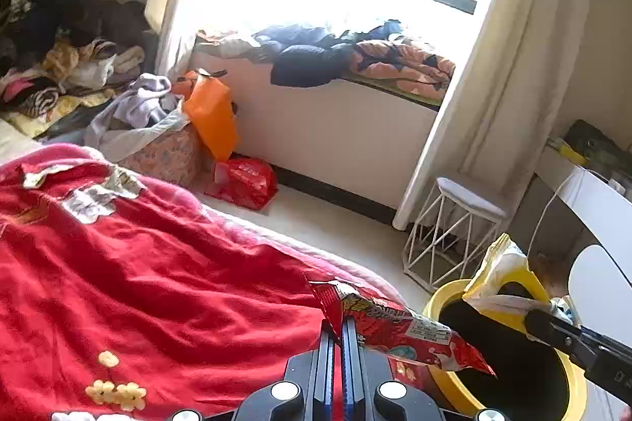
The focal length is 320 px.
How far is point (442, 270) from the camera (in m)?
1.354
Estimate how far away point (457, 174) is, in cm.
122.3
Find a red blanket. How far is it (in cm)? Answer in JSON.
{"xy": [65, 283], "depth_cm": 23.6}
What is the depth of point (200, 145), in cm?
134.8
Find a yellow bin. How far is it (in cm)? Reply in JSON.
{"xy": [541, 390], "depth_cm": 36.3}
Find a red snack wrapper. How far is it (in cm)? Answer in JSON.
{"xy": [388, 327], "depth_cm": 12.9}
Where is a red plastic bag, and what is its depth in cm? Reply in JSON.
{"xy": [246, 182], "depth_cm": 140.0}
